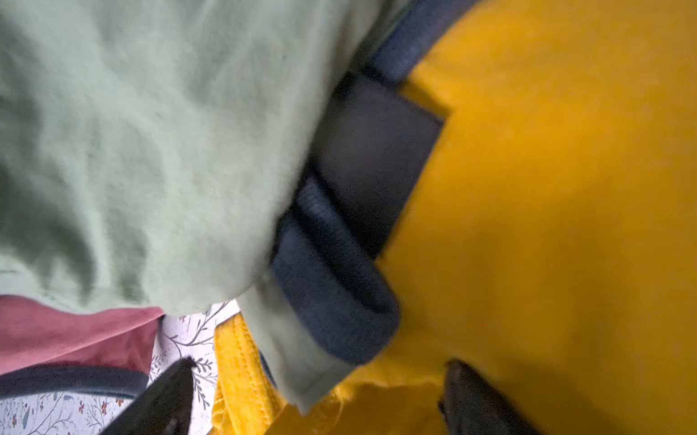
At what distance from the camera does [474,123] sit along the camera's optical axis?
87mm

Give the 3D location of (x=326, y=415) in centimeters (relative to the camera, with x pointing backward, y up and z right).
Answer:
(-11.7, -6.9, -0.9)

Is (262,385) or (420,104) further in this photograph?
(262,385)

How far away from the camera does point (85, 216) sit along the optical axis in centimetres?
9.8

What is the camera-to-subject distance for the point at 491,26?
7.8 cm

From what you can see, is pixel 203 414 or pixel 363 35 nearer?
pixel 363 35

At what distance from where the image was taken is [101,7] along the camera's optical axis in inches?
2.99

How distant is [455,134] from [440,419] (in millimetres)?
83

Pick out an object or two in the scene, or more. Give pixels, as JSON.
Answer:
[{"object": "yellow garment", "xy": [583, 219]}]

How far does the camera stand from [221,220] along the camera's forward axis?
0.10 meters

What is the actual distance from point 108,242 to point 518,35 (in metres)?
0.14

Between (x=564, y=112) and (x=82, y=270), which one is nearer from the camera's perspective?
(x=564, y=112)

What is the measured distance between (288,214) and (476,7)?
7.5cm

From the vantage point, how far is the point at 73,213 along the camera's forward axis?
0.320 feet

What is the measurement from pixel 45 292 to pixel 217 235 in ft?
0.23

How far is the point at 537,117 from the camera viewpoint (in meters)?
0.08

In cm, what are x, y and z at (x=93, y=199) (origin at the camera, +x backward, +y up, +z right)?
(-9.6, 0.6, -8.7)

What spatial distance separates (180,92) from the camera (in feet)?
0.26
